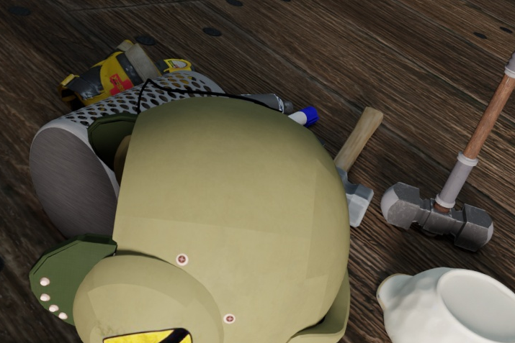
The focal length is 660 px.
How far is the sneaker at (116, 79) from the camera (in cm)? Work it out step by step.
Opposite edges: (58, 93), (148, 54)
Physical size across the line of sight ≈ 13.2 cm
Apparent size = √((148 − 58)² + (93 − 54)²) = 98 px
Distance = focal length × physical size ÷ apparent size = 660 × 13.2 ÷ 98 = 88.9 cm
